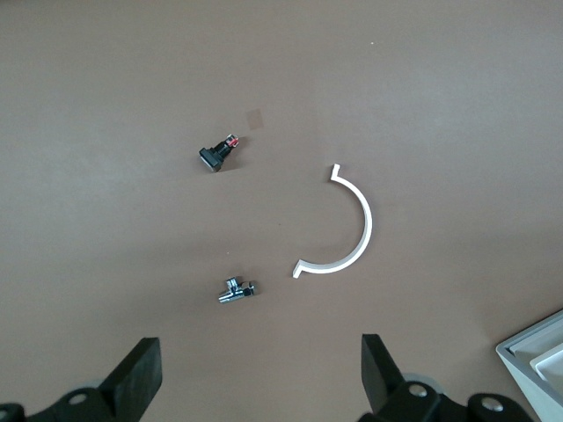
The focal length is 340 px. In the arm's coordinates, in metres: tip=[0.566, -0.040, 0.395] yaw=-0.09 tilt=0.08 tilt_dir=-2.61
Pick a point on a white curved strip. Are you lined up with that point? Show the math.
White curved strip: at (319, 268)
Spot straight below the gripper: (293, 220)
Gap right in the image: about 0.041 m
Gap up in the image: about -0.078 m
Image right, in the arm's axes = (cos(yaw), sin(yaw)) = (cos(-0.09), sin(-0.09)) = (0.996, -0.090)
Image up, in the arm's axes = (-sin(yaw), cos(yaw)) = (0.090, 0.996)
Move = gap right * image right + gap up * image up = 0.041 * (0.996, -0.090) + (-0.078) * (0.090, 0.996) = (0.034, -0.081) m
New position = tip + move = (0.566, -0.040) + (0.034, -0.081) = (0.600, -0.121) m
Length of the move = sqrt(0.034^2 + (-0.081)^2) = 0.088 m
Lined up (within 0.02 m)? 0.088 >= 0.02, so no
